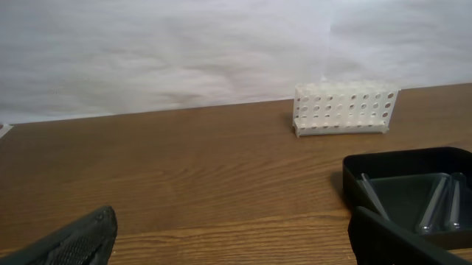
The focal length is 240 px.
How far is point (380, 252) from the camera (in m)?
0.074
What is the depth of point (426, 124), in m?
0.488
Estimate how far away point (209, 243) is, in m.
0.282
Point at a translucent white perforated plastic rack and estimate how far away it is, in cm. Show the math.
Location: (338, 107)
Edge pixels: (294, 109), (393, 106)
Apparent size = sqrt((393 - 294)^2 + (109 - 106)^2) = 99 px
True size ≈ 19.4 cm
Distance = focal length * true size / apparent size = 240 * 19.4 / 99 = 47.0 cm
